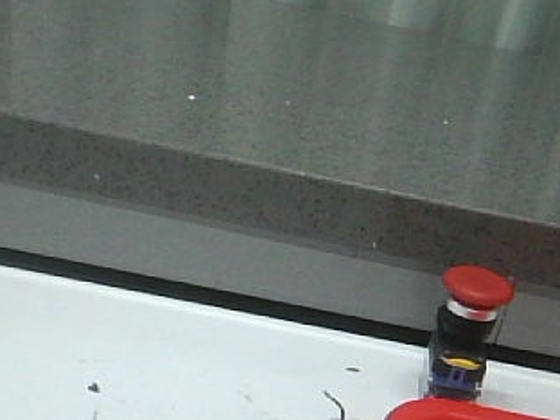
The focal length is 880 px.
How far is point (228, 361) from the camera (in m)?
0.496
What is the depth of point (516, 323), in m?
0.546
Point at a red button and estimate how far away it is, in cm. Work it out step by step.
Position in the image: (480, 288)
Edges: (443, 276), (511, 299)
Size in pixels = sqrt((511 - 443)^2 + (299 - 276)^2) = 72 px
Real size ≈ 3.7 cm
Depth = focal length * real size / size in pixels = 880 * 3.7 / 72 = 45.2 cm
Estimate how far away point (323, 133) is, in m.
0.598
